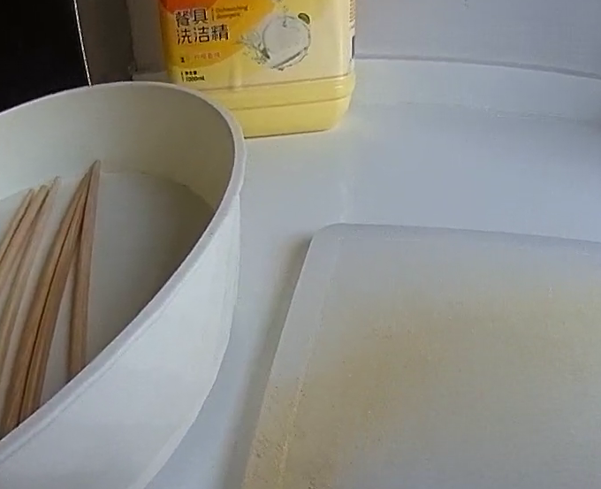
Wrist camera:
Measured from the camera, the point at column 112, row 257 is 0.263 m away.
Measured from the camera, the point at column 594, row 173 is 0.334 m away.
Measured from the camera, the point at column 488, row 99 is 0.421 m away.
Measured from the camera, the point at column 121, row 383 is 0.140 m away.
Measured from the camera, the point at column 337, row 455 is 0.174 m away.
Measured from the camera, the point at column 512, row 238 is 0.261 m away.
